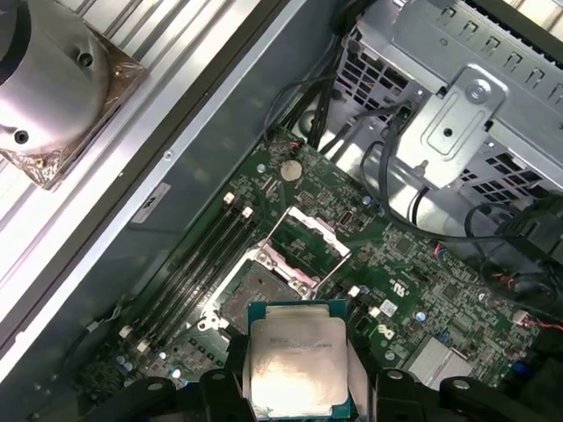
### What is the distance between the point at column 149, row 79 and the cpu cover at column 313, row 236, measured point to point?
A. 13.1 cm
B. 23.3 cm
B.

### the cpu cover at column 313, row 236 vs the point at column 503, row 59, which is further away
A. the point at column 503, row 59
B. the cpu cover at column 313, row 236
B.

### Along the viewing direction, how far away is the point at column 149, row 79?
A. 122.0 cm
B. 19.4 cm
C. 35.8 cm
D. 66.1 cm
C.

### please estimate depth for the point at column 404, row 363
A. 15.2 cm
B. 30.9 cm
B.

